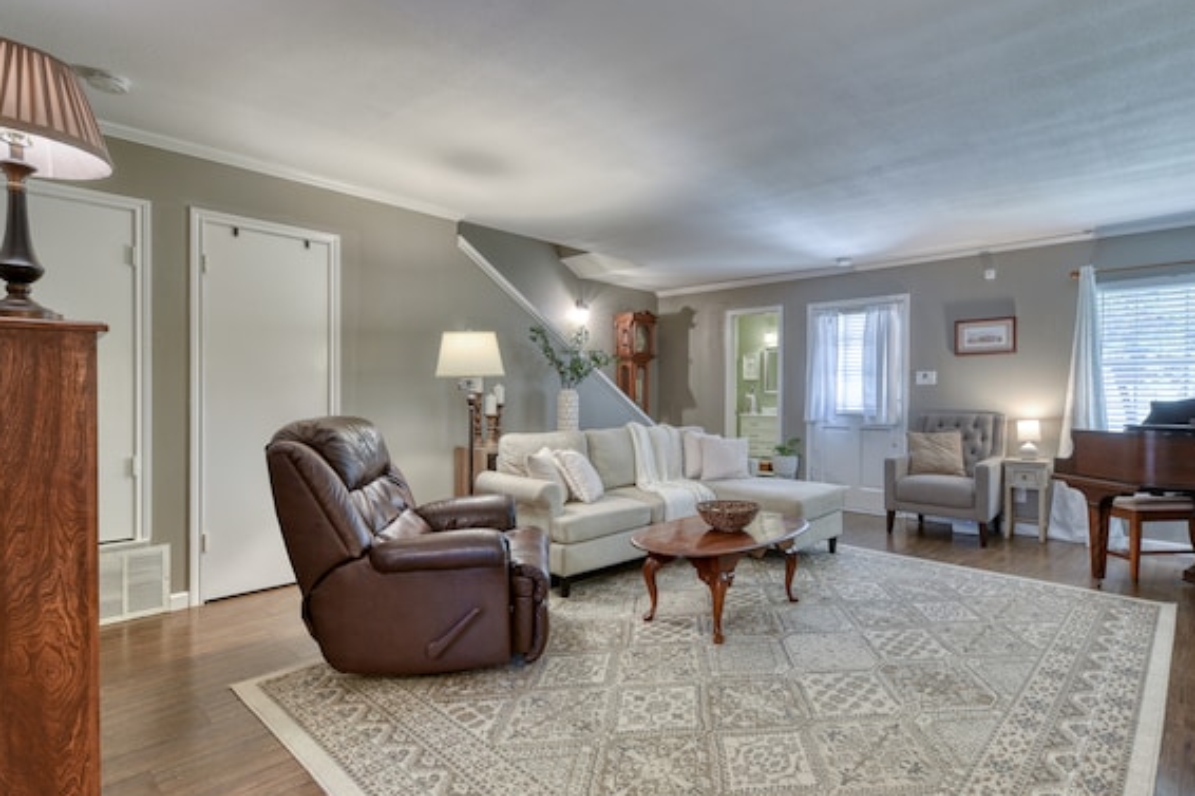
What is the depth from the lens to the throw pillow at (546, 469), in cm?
368.4
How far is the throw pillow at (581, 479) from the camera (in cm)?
382.8
